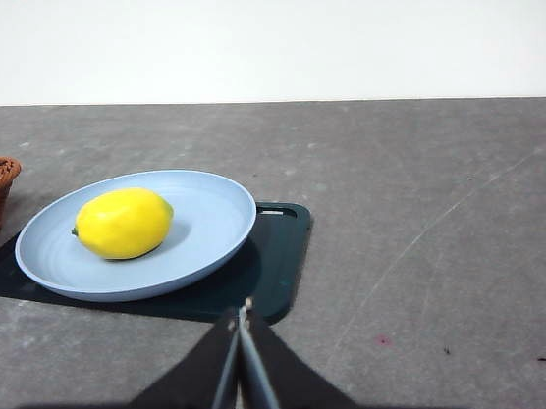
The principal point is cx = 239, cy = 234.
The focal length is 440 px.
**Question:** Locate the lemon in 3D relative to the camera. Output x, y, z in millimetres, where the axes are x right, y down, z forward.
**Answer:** -90, -7, 338

